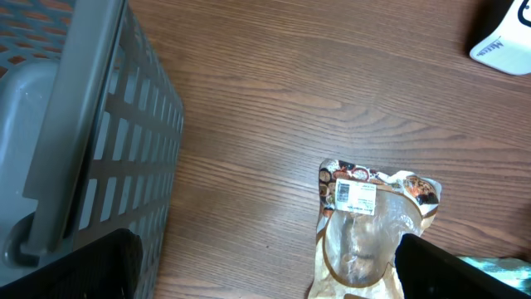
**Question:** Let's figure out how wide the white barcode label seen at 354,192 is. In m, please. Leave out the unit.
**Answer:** 0.048

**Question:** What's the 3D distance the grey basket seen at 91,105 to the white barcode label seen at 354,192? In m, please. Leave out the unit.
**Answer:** 0.303

